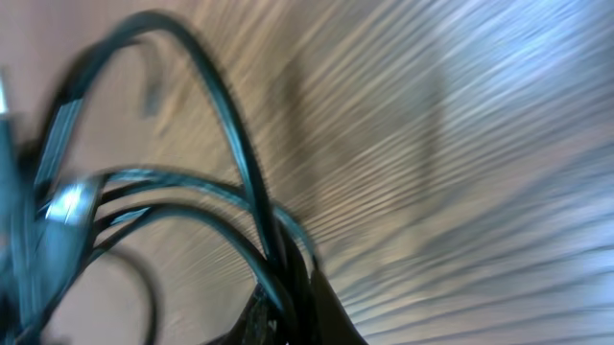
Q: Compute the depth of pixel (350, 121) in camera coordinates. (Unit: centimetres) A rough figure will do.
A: 14 centimetres or so.
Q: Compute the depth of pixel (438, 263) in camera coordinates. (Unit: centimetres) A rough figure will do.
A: 14 centimetres or so.
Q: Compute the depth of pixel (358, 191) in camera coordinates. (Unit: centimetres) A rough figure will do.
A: 15 centimetres or so.
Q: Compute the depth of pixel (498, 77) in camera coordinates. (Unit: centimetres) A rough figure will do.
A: 10 centimetres or so.
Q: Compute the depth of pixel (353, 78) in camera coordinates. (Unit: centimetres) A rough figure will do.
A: 13 centimetres or so.
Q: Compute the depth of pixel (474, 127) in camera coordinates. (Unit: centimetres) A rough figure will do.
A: 11 centimetres or so.
